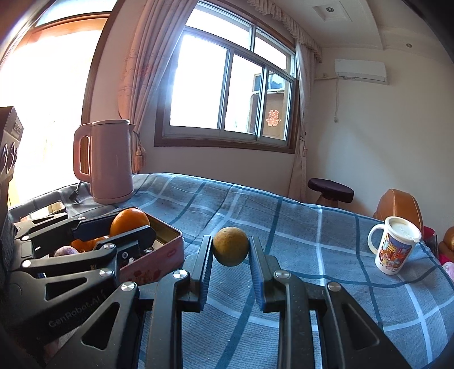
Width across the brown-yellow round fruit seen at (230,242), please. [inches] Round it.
1
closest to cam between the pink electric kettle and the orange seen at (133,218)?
orange
